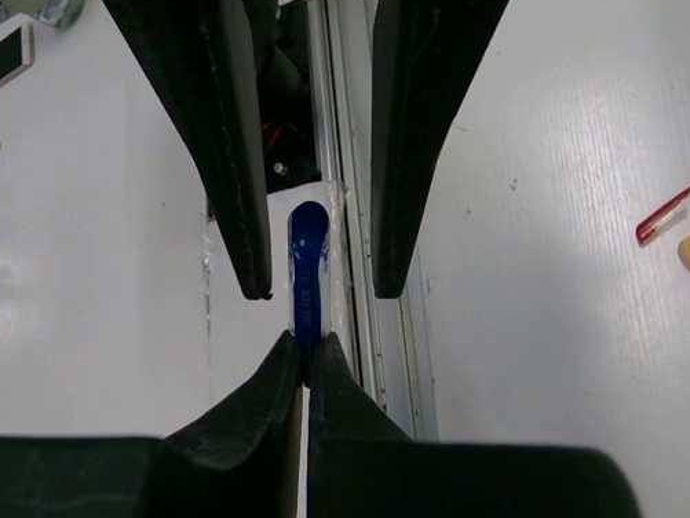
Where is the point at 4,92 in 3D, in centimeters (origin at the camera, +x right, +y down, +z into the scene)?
(-49.1, -24.0, 76.6)

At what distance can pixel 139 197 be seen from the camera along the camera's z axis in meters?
0.603

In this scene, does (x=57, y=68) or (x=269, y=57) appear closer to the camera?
(x=269, y=57)

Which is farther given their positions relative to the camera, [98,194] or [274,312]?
[98,194]

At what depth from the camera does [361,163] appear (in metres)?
0.504

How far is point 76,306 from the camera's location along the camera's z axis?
2.000 feet

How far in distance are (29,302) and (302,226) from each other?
2.155 ft

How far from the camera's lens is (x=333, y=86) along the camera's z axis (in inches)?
20.95

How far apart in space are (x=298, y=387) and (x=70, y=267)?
612 mm

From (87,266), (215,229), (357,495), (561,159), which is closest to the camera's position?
(357,495)

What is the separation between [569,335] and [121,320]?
17.45 inches

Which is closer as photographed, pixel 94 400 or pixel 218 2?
pixel 218 2

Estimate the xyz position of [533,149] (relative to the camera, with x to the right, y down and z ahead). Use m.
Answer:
(0.147, -0.085, 0.427)

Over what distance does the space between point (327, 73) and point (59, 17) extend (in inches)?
16.59

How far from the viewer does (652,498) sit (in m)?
0.345

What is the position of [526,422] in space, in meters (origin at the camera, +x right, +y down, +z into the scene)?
(0.130, 0.117, 0.386)

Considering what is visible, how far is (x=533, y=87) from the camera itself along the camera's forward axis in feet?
1.438

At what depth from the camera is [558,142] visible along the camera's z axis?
0.420m

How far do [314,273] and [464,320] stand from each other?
32.4 cm

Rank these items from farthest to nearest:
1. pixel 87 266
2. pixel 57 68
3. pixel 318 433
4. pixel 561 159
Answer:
pixel 57 68
pixel 87 266
pixel 561 159
pixel 318 433

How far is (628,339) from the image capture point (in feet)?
1.216

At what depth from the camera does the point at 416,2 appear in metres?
0.082

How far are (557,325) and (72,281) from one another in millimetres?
526
